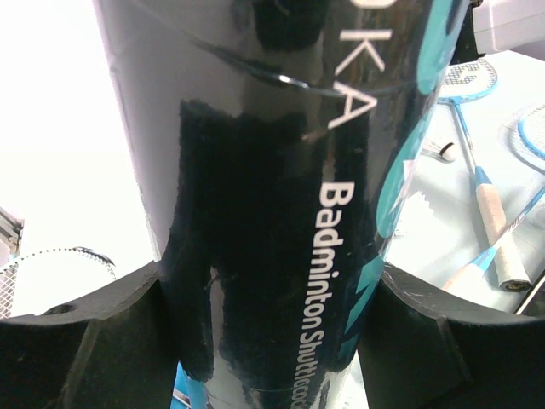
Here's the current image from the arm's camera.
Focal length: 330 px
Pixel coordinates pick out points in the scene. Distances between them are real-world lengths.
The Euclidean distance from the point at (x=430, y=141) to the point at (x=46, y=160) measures 0.688m.
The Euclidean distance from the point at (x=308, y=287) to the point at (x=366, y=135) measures 0.035m.
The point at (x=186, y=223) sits 0.069m from the camera.
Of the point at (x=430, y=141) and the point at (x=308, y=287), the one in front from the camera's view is the point at (x=308, y=287).
